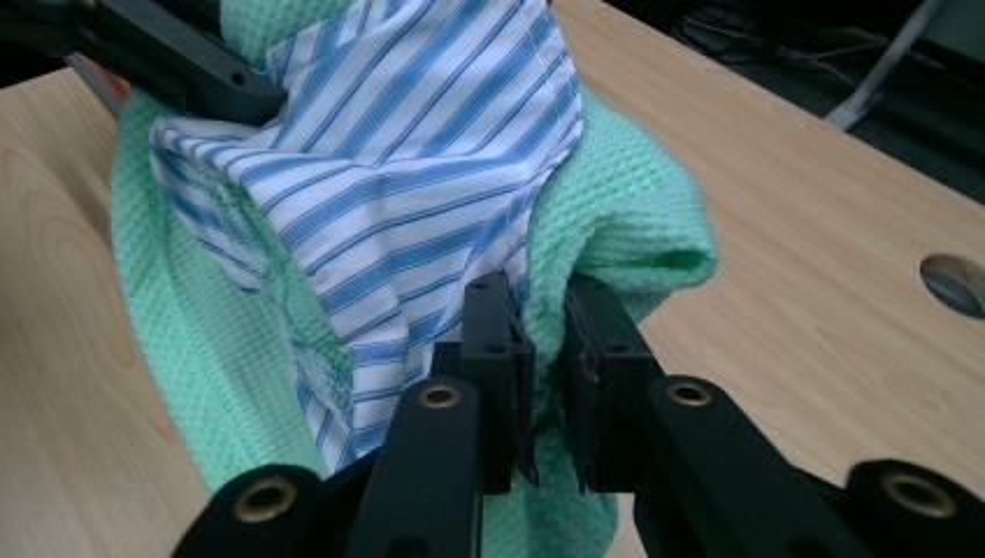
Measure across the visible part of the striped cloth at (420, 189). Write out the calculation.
Actual size: about 9.6 cm
Edges: (250, 292), (576, 95)
Apparent size = sqrt((576 - 250)^2 + (292 - 95)^2) = 381 px
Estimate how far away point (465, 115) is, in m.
0.108
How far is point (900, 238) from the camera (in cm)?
33.0
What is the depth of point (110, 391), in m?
0.244
